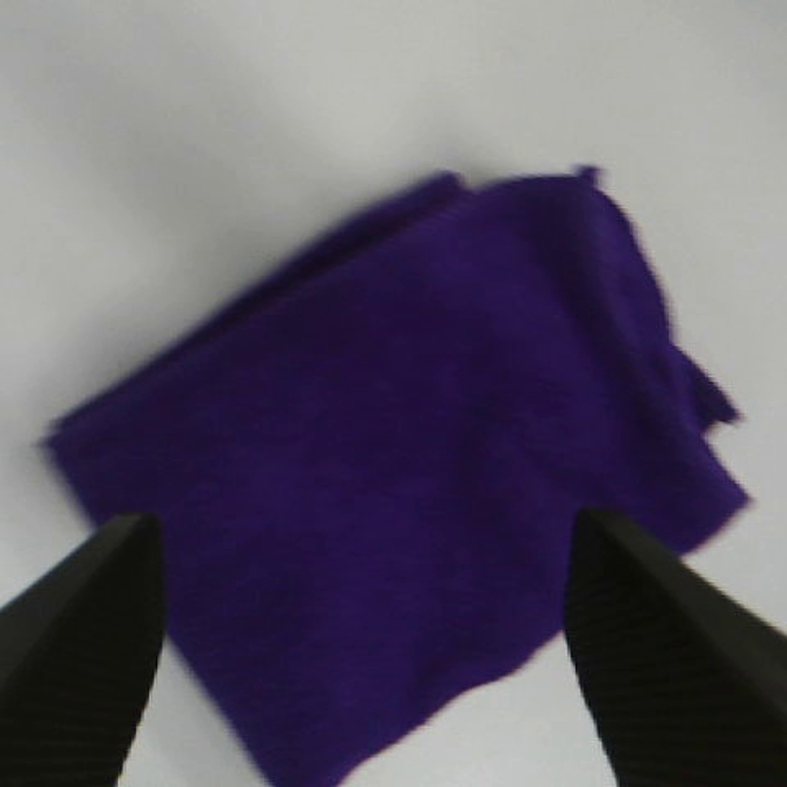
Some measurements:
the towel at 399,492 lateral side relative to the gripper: Right
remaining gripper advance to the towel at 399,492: 11.0 cm
